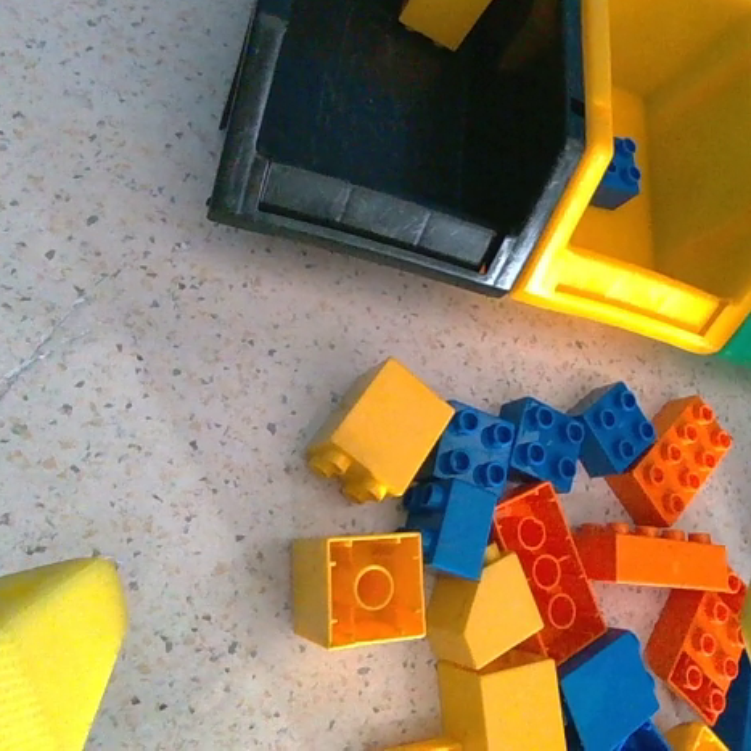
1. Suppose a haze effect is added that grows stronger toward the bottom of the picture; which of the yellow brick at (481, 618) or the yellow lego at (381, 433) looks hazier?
The yellow brick
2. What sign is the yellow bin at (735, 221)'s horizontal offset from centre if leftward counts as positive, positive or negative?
Negative
